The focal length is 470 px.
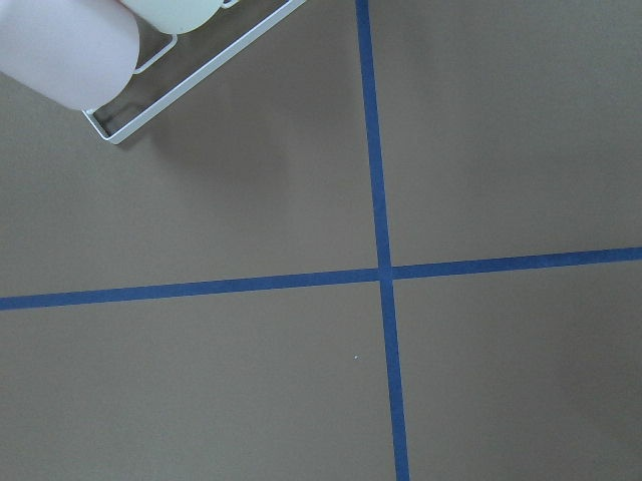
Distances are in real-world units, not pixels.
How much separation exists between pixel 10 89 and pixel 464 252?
0.387 m

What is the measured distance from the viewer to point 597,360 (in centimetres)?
34.8

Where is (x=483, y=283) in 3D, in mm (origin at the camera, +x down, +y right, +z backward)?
(30, 122, -354)

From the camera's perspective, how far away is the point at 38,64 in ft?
0.816

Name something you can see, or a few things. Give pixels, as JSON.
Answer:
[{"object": "wire cup rack", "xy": [149, 60]}]

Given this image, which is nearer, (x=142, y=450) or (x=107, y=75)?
(x=107, y=75)

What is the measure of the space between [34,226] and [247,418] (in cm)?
22.8

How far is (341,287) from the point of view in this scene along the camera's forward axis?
35.9 cm

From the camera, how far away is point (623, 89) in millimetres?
353

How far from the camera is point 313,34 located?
36.7cm

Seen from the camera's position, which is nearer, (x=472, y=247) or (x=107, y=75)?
(x=107, y=75)

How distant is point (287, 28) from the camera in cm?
36.8

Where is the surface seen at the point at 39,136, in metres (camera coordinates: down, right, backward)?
(-0.086, -0.228, -0.376)

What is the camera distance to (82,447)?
367 millimetres

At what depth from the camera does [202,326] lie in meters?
0.364

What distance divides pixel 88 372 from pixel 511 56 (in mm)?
411

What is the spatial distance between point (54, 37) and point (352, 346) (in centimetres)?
27.3
